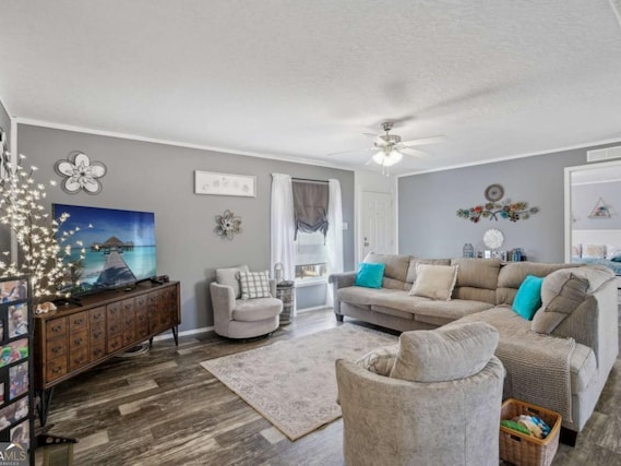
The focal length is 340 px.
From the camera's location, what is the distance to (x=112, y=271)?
340 cm

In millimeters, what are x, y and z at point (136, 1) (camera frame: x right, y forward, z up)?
(-870, 1674, 1159)

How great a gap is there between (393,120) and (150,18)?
245 cm

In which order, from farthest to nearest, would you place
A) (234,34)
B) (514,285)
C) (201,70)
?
(514,285) > (201,70) > (234,34)

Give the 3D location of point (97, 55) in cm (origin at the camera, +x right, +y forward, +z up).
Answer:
(-139, 219, 117)

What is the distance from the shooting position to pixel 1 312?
154 centimetres

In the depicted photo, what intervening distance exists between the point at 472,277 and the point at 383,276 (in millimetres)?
1276

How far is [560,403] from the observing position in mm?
2071

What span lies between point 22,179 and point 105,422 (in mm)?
2641

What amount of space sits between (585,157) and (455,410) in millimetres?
4815

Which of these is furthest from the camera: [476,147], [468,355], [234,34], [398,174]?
[398,174]

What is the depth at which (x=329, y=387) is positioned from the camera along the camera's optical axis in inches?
114

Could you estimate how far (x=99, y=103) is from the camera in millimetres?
2994

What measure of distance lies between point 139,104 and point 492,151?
4716 millimetres

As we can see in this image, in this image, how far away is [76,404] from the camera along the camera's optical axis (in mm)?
2635

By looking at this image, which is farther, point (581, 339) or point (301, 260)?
point (301, 260)

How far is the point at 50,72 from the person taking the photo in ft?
7.98

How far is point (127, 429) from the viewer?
2.31 m

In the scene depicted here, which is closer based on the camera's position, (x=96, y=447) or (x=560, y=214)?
(x=96, y=447)

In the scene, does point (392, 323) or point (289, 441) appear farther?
point (392, 323)

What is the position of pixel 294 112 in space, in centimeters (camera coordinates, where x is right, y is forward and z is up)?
(-16, 330, 118)

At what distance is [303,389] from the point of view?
2.88 meters

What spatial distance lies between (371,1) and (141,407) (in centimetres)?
313
